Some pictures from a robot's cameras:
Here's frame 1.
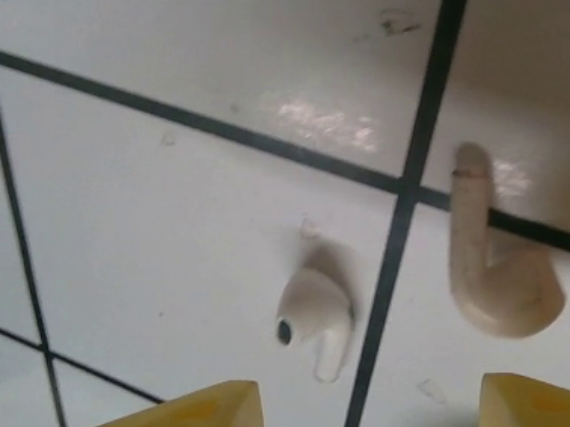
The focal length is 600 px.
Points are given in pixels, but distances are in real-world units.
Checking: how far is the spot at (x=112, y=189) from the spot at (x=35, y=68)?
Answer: 3 centimeters
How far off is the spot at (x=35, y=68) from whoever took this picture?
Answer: 13 centimeters
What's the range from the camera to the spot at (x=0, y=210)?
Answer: 17 centimeters
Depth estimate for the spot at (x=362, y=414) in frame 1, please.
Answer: 15 centimeters
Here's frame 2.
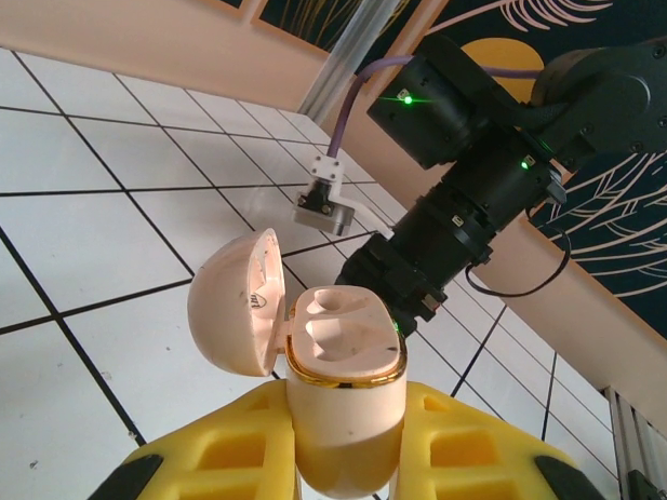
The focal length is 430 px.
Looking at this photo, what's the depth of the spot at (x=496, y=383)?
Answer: 47 centimeters
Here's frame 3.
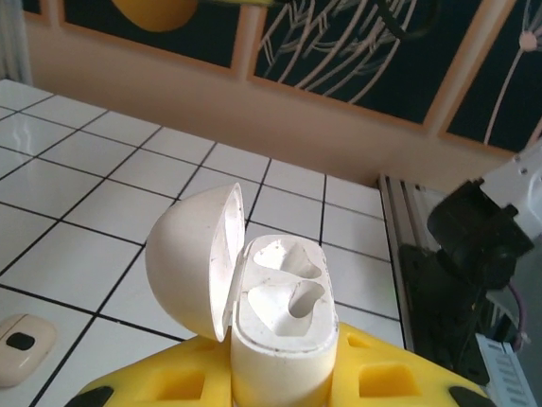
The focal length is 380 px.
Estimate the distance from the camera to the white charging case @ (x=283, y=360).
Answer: 6 centimeters
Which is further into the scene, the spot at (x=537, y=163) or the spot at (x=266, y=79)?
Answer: the spot at (x=266, y=79)
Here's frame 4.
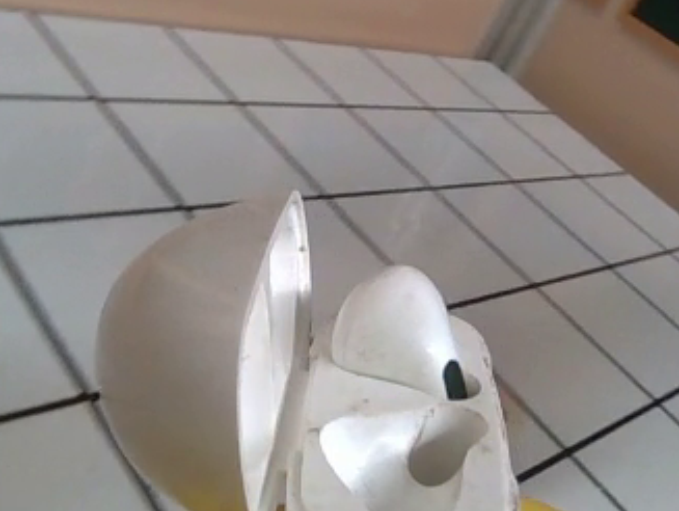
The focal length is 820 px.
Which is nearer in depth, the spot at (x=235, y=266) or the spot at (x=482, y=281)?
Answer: the spot at (x=235, y=266)
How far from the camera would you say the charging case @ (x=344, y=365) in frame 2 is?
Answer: 7 centimeters
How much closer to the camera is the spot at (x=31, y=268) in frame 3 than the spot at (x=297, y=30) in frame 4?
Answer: 37 centimeters
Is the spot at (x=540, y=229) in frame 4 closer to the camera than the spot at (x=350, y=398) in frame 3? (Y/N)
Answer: N
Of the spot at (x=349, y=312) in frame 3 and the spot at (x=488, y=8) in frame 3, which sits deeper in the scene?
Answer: the spot at (x=488, y=8) in frame 3
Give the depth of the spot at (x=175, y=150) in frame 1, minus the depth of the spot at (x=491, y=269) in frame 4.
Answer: -37 centimeters
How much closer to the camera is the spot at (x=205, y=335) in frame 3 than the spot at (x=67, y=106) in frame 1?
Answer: 6 centimeters
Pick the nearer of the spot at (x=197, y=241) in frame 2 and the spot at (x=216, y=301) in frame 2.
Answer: the spot at (x=216, y=301) in frame 2
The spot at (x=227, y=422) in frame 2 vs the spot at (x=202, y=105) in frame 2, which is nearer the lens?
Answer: the spot at (x=227, y=422) in frame 2
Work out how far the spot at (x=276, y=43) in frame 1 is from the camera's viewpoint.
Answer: 10 centimeters
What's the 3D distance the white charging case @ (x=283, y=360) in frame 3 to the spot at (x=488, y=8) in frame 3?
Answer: 67 centimeters
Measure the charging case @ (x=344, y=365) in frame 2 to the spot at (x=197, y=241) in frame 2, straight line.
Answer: 30 centimeters
